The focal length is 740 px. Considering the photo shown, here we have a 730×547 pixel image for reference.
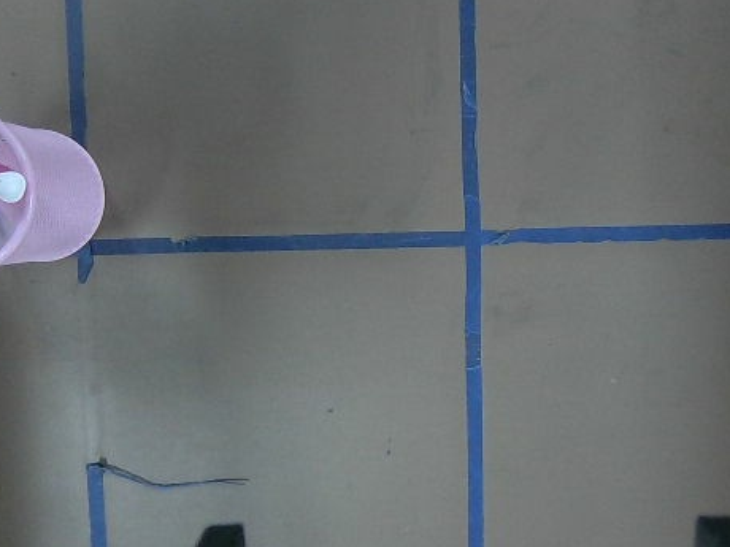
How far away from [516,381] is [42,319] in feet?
1.008

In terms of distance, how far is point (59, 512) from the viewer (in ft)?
1.624

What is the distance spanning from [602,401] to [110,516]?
33.0cm

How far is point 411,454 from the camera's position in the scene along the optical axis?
1.584ft

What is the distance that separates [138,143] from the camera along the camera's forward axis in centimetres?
47.4

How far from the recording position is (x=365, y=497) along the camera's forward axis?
48.6 centimetres

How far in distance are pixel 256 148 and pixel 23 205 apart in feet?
0.473

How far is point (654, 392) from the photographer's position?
1.554 feet

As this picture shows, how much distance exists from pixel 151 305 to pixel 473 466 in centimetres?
23.3

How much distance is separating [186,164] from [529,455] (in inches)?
11.43

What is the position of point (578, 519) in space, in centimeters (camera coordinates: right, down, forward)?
(14.1, 16.3, 48.2)

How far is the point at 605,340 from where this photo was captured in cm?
47.2

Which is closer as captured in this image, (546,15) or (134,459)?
(546,15)

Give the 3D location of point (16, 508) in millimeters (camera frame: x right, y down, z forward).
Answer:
(-227, 153, 496)

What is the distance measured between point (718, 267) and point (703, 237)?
0.022 m

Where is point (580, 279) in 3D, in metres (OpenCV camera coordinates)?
(0.139, 0.004, 0.470)

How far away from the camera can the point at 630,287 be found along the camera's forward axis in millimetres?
469

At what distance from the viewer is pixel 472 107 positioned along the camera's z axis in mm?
464

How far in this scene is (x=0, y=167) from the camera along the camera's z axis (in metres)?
0.441
